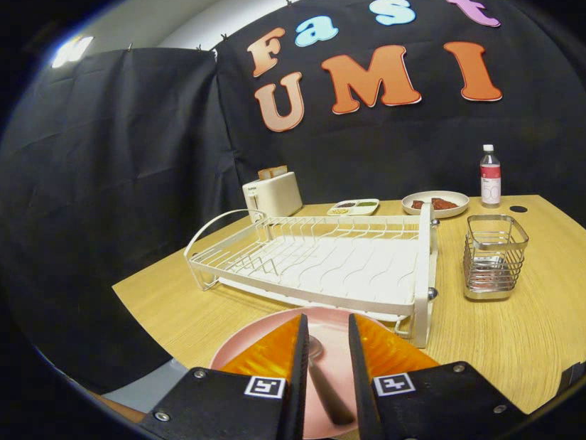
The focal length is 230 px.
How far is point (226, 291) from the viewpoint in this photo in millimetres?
411

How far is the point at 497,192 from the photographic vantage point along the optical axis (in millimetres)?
431

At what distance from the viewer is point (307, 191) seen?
1044 millimetres

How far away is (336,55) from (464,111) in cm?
55.5

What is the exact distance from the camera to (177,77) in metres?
0.90

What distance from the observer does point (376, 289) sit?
0.30 m

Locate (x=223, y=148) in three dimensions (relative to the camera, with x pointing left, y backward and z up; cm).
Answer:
(37.5, -113.8, 42.4)

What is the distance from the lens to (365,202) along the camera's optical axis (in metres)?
0.74

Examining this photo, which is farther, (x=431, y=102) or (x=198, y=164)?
(x=198, y=164)

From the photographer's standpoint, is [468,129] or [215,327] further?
[468,129]

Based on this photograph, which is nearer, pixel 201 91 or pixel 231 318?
pixel 231 318

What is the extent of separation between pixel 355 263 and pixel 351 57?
2.861 ft

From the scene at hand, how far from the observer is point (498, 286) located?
184 mm

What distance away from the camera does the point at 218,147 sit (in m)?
1.12

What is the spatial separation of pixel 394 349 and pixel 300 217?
42.2 centimetres

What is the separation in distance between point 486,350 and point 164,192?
1.18 metres

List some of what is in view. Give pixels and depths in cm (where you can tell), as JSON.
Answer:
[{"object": "white dish rack", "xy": [317, 262], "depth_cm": 42.2}, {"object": "wooden table", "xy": [544, 326]}, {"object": "metal spoon", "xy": [323, 386]}, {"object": "bottle", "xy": [490, 177], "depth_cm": 43.0}, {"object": "white toaster", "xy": [273, 193], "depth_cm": 72.9}, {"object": "wire basket", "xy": [494, 256]}]

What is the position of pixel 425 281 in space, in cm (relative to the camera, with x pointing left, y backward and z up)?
(-9.9, -15.1, -5.5)
